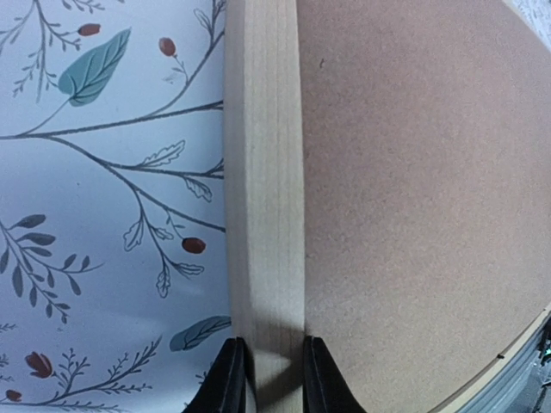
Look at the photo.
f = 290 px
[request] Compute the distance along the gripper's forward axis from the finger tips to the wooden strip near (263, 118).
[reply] 0.8 in.
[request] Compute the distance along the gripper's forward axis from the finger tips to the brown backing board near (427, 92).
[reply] 2.6 in.
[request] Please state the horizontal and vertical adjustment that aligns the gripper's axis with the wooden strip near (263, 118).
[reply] Left 0.1 in; up 2.9 in.
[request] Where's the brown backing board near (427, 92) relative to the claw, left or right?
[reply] Right.
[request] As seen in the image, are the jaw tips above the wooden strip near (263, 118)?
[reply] No.
